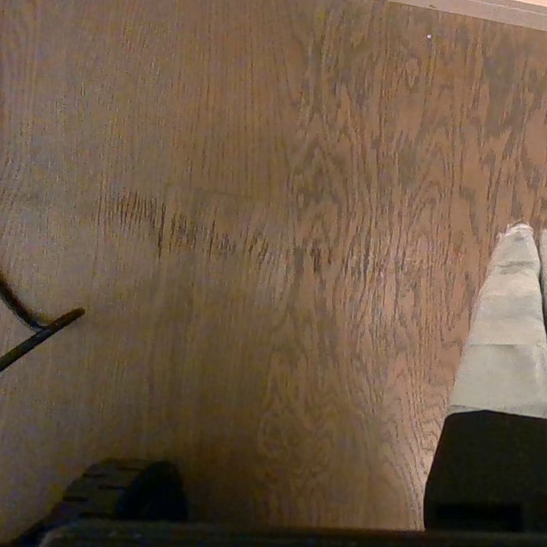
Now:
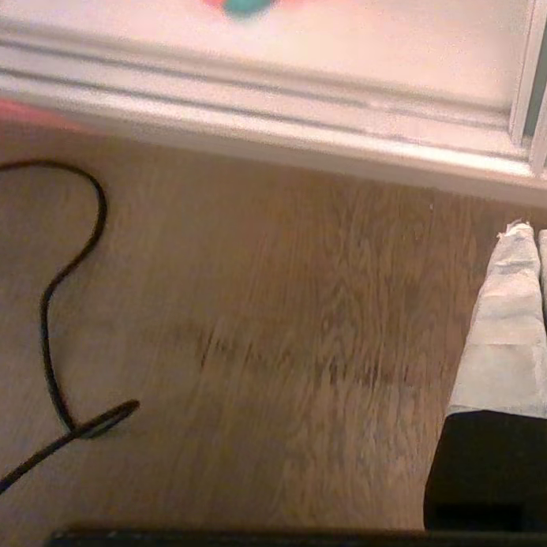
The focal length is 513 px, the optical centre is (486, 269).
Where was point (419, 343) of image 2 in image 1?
[418, 224]
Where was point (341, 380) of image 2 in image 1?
[326, 267]
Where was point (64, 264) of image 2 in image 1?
out of view
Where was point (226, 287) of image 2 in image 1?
[171, 150]
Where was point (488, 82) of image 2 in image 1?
out of view
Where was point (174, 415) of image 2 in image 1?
[139, 305]
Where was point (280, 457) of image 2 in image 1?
[266, 351]
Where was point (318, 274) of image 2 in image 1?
[285, 133]
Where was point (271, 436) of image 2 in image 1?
[253, 329]
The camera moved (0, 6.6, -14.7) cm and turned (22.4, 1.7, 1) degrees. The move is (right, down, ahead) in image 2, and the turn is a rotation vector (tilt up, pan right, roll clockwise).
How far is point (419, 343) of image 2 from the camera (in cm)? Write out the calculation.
Match in image 1: (418, 224)
Lens distortion: small
Corrected for the turn = (418, 224) rotated by (-22.4, -1.7, -1) degrees = (400, 431)
Parallax in y = 431 − 343 = 88 px
Pixels from centre = 431 − 269 = 162 px
Depth = (focal length × move down − pixels from centre × move ahead) ÷ parallax = (513 × 6.6 − 162 × (-14.7)) ÷ 88 = (3385.8 − (-2381.4)) ÷ 88 = 5767.2 ÷ 88 = 65.5 cm
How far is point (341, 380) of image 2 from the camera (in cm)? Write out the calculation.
Match in image 1: (326, 267)
Lens distortion: small
Corrected for the turn = (326, 267) rotated by (-22.4, -1.7, -1) degrees = (297, 483)
Parallax in y = 483 − 380 = 103 px
Pixels from centre = 483 − 269 = 214 px
Depth = (focal length × move down − pixels from centre × move ahead) ÷ parallax = (513 × 6.6 − 214 × (-14.7)) ÷ 103 = (3385.8 − (-3145.8)) ÷ 103 = 6531.6 ÷ 103 = 63.4 cm
